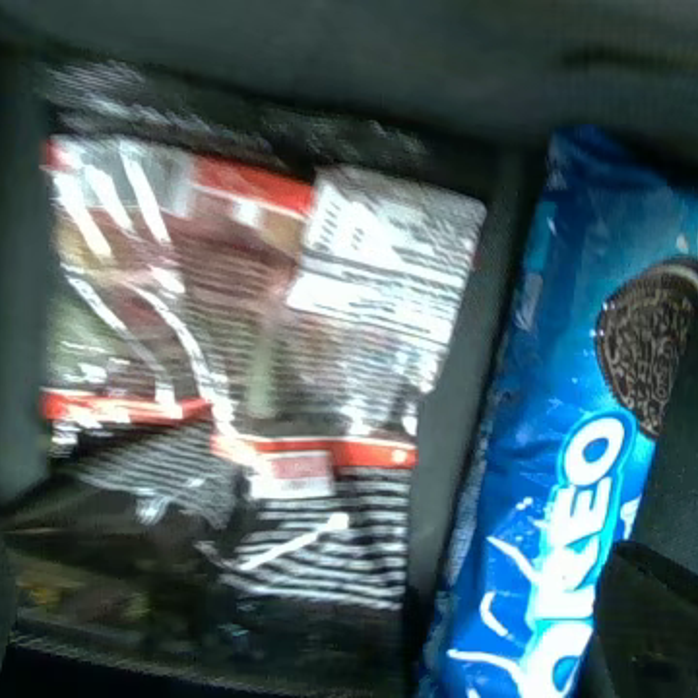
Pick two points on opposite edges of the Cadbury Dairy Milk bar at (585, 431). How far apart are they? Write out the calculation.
True span ~ 4.0 cm
Edges: (490, 407), (655, 449)
Span in pixels = sqrt((655 - 490)**2 + (449 - 407)**2) = 170 px
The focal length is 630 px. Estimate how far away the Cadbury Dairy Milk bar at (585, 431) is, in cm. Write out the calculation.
Distance from the camera = focal length * true span / span in pixels = 630 * 4.0 / 170 = 14.8 cm
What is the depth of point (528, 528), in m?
0.159
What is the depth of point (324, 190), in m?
0.154
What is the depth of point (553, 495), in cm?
15.5
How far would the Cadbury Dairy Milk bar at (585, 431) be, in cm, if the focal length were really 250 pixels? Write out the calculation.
Distance from the camera = focal length * true span / span in pixels = 250 * 4.0 / 170 = 5.9 cm
